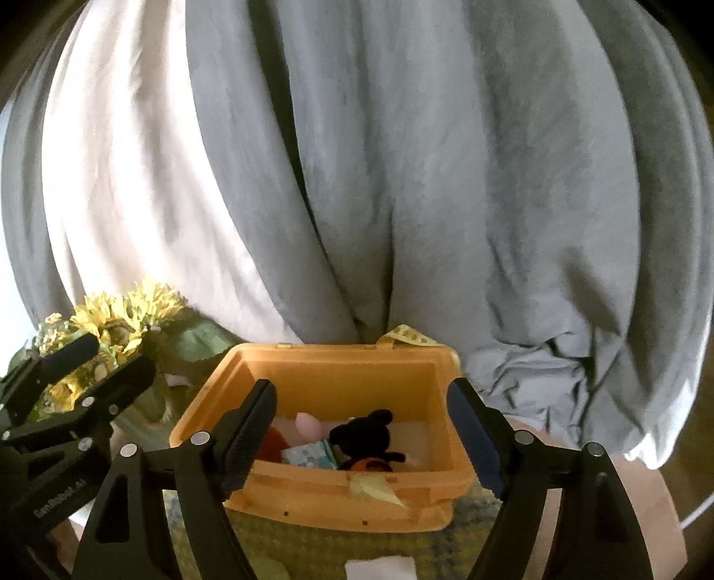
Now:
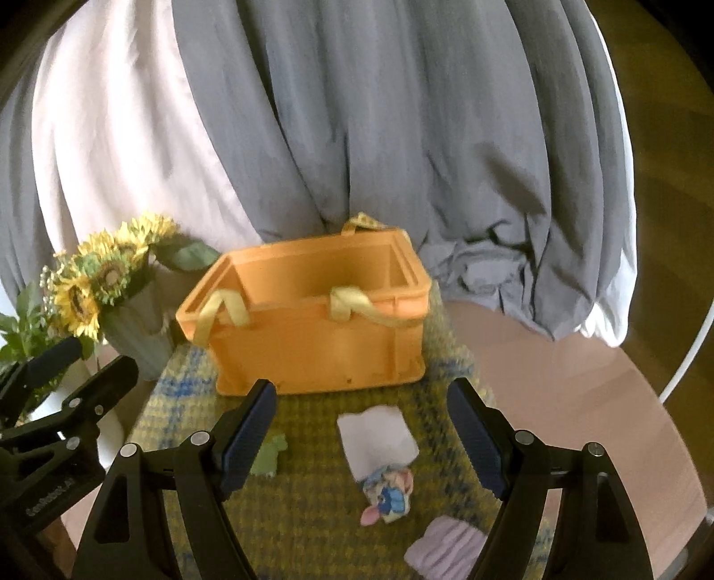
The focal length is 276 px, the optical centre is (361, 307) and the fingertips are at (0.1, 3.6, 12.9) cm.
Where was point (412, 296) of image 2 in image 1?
[449, 486]
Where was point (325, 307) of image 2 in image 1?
[345, 489]
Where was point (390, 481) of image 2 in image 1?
out of view
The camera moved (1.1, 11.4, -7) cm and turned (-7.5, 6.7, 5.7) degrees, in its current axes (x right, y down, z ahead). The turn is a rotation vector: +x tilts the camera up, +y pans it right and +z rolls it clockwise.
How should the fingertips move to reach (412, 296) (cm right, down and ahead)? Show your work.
In image 1: (449, 486)
Lens distortion: too large to triangulate
Depth by eye ≈ 26.7 cm
Right of the camera = (x - centre x) × depth / focal length = (412 - 361) × 26.7 / 276 = 4.9 cm
Down from the camera = (y - centre y) × depth / focal length = (296 - 307) × 26.7 / 276 = -1.1 cm
Offset = (right, down, depth) - fingertips = (4.9, -1.1, 26.7) - (0.1, 3.6, 12.9) = (4.8, -4.7, 13.8) cm
Between the fingers? no
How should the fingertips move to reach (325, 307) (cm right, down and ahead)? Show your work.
In image 1: (345, 489)
Lens distortion: too large to triangulate
Depth by eye ≈ 26.6 cm
Right of the camera = (x - centre x) × depth / focal length = (325 - 361) × 26.6 / 276 = -3.5 cm
Down from the camera = (y - centre y) × depth / focal length = (307 - 307) × 26.6 / 276 = 0.0 cm
Offset = (right, down, depth) - fingertips = (-3.5, 0.0, 26.6) - (0.1, 3.6, 12.9) = (-3.6, -3.6, 13.7) cm
Between the fingers? no
